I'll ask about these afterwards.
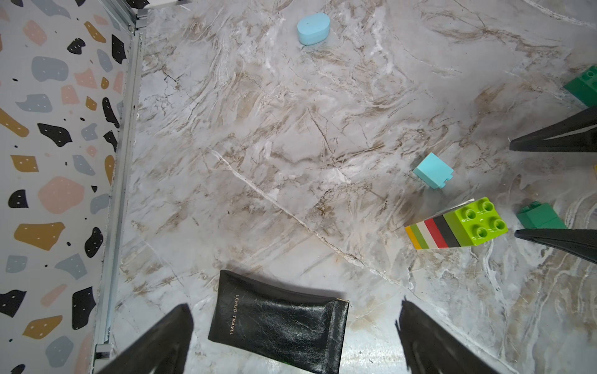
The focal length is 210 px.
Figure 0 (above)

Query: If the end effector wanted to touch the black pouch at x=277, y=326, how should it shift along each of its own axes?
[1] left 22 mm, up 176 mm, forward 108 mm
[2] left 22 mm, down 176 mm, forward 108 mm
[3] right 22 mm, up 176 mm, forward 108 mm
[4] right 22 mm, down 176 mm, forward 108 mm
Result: 2
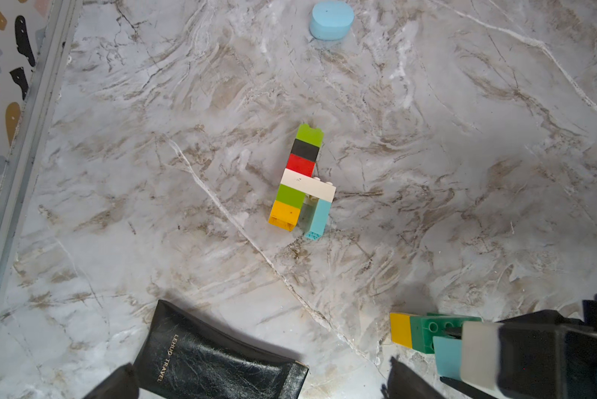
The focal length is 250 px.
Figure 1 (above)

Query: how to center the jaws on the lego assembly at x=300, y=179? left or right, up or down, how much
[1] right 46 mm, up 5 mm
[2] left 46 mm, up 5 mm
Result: 1
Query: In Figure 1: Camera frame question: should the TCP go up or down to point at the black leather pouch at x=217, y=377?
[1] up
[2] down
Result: 2
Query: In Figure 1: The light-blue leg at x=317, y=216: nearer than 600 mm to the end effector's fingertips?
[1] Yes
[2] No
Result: 1
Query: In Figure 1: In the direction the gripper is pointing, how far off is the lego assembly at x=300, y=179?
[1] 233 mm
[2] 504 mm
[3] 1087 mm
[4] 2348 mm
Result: 1
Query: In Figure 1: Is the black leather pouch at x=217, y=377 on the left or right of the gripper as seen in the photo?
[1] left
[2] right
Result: 1
